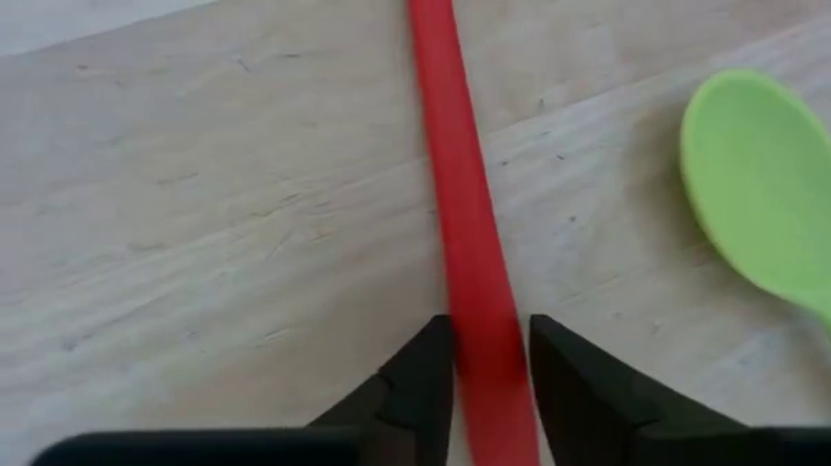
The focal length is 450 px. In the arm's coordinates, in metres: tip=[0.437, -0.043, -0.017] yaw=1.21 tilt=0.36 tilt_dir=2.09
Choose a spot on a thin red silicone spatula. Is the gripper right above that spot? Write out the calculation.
Thin red silicone spatula: at (467, 236)
Where the gripper would land: (486, 330)
Gap right in the picture ≈ -0.008 m
Gap up in the picture ≈ 0.024 m
Picture right, in the arm's axes = (cos(yaw), sin(yaw)) = (cos(1.21), sin(1.21)) = (0.353, 0.936)
Picture up, in the arm's axes = (-sin(yaw), cos(yaw)) = (-0.936, 0.353)
Move = gap right × picture right + gap up × picture up = -0.008 × (0.353, 0.936) + 0.024 × (-0.936, 0.353) = (-0.025, 0.001) m
Target = tip + move = (0.437, -0.043) + (-0.025, 0.001) = (0.412, -0.042) m
Distance to move = √((-0.025)² + 0.001²) = 0.025 m
Lined up (within 0.02 m)? 0.025 ≥ 0.02, so no
